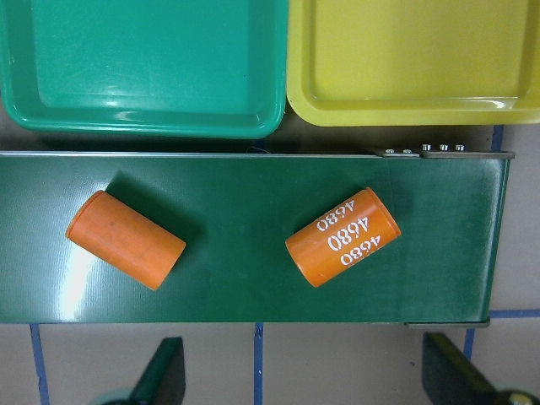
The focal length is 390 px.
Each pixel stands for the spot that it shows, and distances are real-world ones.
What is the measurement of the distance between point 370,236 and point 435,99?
164 mm

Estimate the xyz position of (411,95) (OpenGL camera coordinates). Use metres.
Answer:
(0.133, 0.102, -0.375)

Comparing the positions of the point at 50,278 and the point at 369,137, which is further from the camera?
the point at 369,137

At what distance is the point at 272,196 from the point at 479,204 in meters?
0.178

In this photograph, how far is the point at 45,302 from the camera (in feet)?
1.132

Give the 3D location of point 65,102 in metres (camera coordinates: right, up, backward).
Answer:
(-0.193, 0.094, -0.367)

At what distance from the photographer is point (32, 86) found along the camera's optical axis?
14.10 inches

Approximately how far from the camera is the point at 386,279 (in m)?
0.347

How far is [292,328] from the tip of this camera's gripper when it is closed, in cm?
28.0

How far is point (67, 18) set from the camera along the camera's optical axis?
350 millimetres

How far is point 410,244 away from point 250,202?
143 mm

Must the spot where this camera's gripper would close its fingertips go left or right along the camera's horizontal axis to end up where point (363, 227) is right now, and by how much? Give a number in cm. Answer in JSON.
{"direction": "right", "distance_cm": 5.9}

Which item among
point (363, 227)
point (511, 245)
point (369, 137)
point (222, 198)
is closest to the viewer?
point (363, 227)

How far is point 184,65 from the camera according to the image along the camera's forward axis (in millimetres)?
360

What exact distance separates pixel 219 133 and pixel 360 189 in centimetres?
13.3

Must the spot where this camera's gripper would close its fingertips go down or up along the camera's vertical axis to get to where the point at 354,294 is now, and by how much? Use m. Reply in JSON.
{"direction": "down", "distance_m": 0.024}

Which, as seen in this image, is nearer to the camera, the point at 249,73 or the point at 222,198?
the point at 222,198

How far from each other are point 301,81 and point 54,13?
0.752ft

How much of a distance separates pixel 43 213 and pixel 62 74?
13.1 cm

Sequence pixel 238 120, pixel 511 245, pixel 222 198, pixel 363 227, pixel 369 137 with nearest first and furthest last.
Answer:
1. pixel 363 227
2. pixel 222 198
3. pixel 238 120
4. pixel 369 137
5. pixel 511 245

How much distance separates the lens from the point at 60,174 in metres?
0.320

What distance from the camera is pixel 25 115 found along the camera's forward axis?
34.9 cm

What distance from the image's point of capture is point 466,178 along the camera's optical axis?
330 millimetres

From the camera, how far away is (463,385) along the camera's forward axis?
113 mm

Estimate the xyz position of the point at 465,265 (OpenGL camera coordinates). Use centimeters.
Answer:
(17.1, -5.5, -34.7)

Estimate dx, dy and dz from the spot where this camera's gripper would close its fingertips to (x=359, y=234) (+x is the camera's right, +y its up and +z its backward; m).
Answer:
(0.056, 0.033, -0.145)
